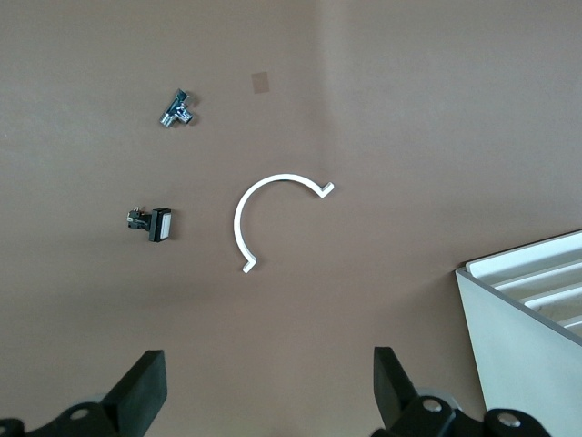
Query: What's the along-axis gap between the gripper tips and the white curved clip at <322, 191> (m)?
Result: 0.400 m from the fingertips.
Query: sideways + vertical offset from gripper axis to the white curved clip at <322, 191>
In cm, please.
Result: Move the gripper 5.5 cm right and 7.6 cm up.
